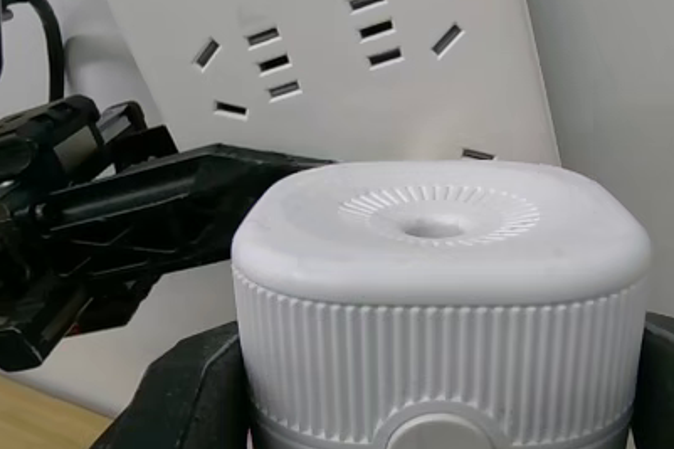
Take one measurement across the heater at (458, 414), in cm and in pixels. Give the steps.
True span ≈ 4.9 cm
Edges: (254, 414), (629, 414)
Span in the image = 629 - 254 = 375 px
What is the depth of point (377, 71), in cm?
15.6
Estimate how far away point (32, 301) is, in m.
0.174
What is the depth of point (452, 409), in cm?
7.7
